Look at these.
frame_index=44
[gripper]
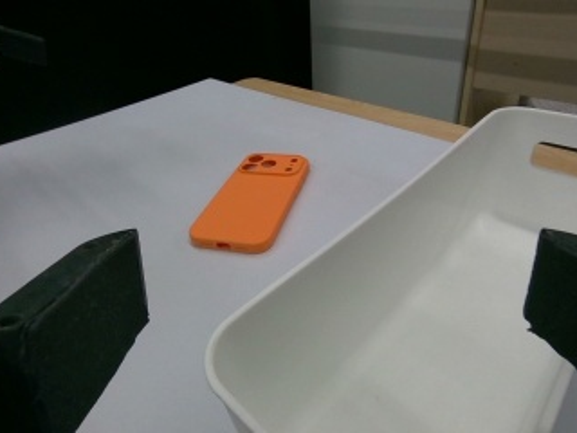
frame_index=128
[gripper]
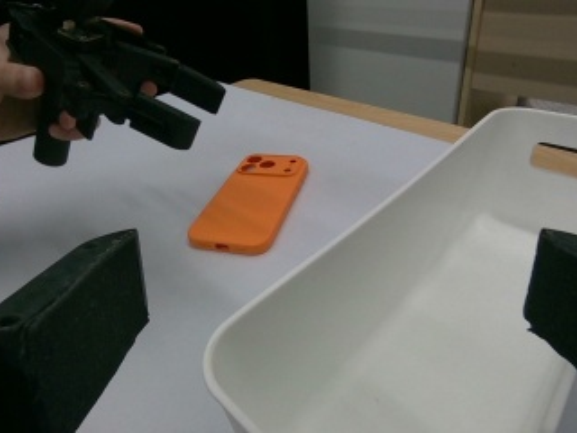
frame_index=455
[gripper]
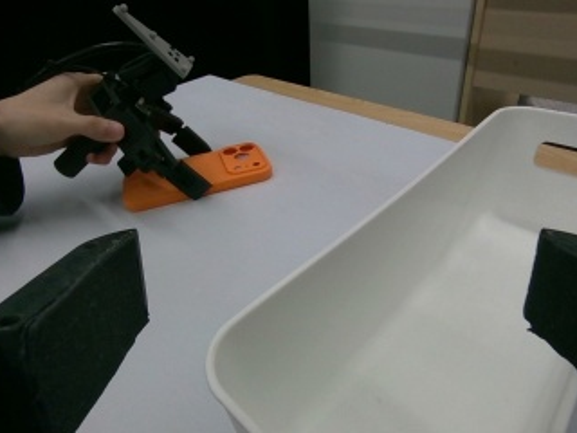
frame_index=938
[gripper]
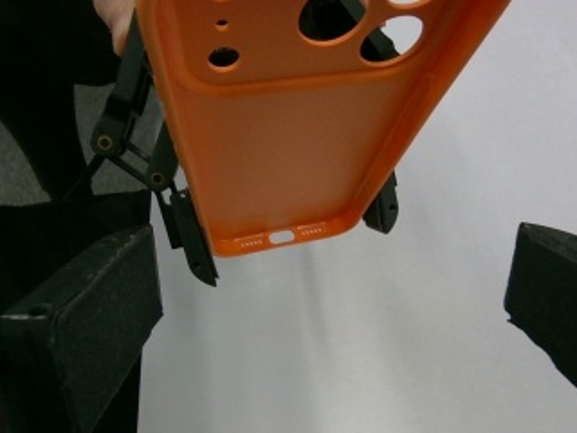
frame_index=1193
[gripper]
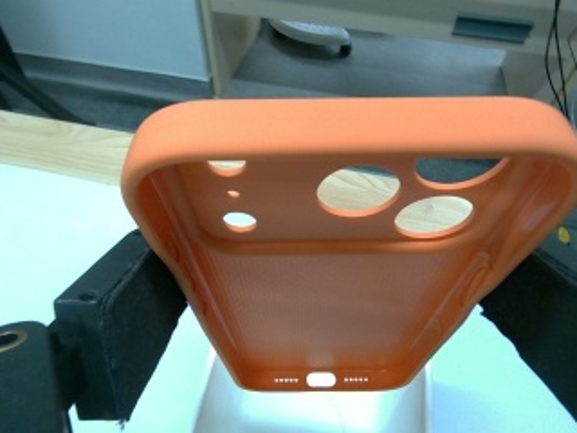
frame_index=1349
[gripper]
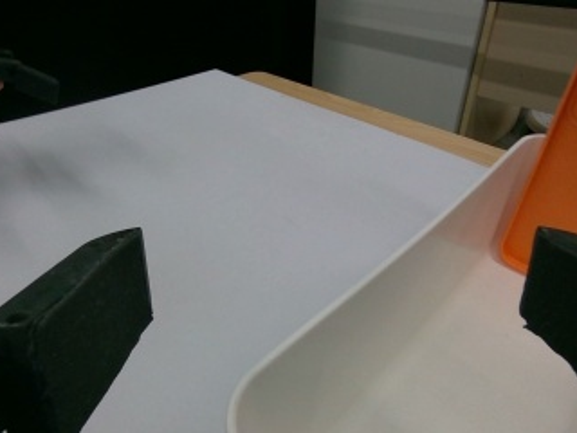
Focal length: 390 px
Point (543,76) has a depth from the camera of 1.204 m.
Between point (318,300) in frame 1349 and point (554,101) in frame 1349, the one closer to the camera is point (318,300) in frame 1349.
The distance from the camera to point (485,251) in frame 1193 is 0.081 m.
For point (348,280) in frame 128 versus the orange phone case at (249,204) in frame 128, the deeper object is the orange phone case at (249,204) in frame 128.
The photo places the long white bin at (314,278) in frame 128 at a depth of 0.169 m.
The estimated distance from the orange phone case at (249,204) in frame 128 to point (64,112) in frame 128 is 0.161 m.
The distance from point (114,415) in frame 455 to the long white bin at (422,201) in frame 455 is 0.207 m.
